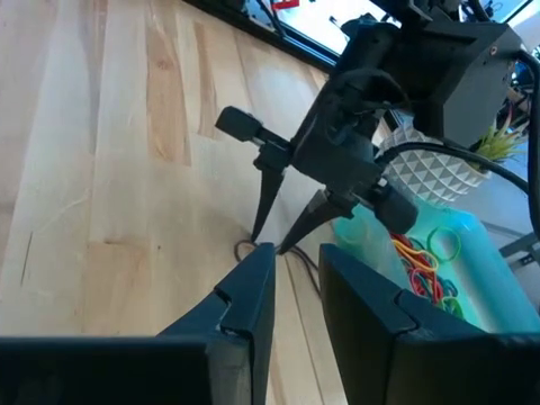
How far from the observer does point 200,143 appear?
37.8 cm

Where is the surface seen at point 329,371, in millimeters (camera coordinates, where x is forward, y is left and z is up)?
(306, -49, -141)

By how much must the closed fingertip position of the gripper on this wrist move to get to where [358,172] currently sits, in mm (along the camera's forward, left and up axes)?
(165, -55, 40)

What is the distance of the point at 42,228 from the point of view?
0.786ft

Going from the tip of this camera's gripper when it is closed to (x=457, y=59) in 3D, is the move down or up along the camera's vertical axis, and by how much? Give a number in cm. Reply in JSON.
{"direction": "up", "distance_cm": 11.0}

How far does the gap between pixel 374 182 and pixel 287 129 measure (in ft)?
0.698

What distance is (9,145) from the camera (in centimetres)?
25.9

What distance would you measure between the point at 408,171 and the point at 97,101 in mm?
371

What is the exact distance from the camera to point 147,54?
414 mm

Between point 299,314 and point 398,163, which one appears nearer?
point 299,314

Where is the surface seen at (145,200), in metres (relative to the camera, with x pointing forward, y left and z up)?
(0.299, 0.101, 0.001)

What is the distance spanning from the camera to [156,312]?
0.827 feet

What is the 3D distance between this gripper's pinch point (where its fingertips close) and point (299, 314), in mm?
231

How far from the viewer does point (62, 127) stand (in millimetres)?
293

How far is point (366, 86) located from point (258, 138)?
97 millimetres

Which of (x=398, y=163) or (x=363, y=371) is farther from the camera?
(x=398, y=163)

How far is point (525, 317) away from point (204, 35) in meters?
0.568

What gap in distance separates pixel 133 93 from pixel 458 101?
29.0 cm

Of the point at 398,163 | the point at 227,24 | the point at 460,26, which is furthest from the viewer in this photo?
the point at 227,24

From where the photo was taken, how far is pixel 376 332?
2.59 inches

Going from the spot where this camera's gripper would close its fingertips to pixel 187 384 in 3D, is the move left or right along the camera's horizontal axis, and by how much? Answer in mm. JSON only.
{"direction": "left", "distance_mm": 19}

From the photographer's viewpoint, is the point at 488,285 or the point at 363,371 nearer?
the point at 363,371

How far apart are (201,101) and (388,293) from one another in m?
0.386

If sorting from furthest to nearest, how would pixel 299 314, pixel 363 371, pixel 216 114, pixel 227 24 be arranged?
pixel 227 24, pixel 216 114, pixel 299 314, pixel 363 371

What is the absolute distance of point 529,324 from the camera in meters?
0.456

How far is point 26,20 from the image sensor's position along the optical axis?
1.105ft

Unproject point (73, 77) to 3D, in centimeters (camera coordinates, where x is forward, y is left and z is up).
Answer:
(33.1, 17.8, 11.4)
